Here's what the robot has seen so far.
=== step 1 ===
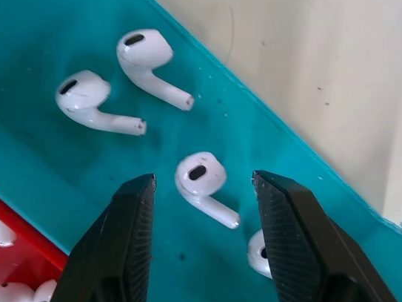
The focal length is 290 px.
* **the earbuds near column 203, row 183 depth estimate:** 11 cm
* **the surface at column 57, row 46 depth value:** 11 cm
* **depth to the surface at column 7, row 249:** 12 cm
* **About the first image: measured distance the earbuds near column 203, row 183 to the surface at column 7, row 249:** 9 cm
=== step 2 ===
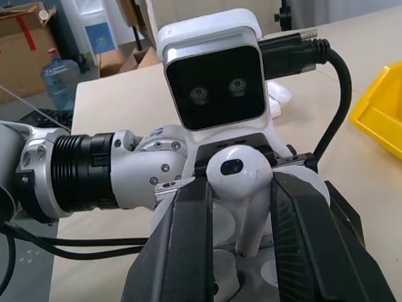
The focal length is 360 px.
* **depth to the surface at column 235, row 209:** 10 cm
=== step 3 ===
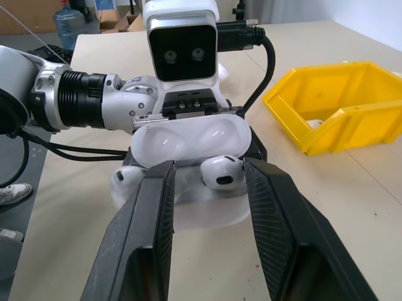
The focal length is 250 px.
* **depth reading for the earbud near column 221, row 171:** 11 cm
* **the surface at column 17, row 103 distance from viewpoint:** 22 cm
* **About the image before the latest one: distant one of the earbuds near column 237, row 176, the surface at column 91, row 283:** the surface at column 91, row 283
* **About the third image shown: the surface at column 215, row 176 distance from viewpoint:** 11 cm
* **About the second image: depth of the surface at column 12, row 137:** 26 cm
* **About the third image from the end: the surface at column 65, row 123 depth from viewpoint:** 12 cm
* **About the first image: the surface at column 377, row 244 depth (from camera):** 13 cm
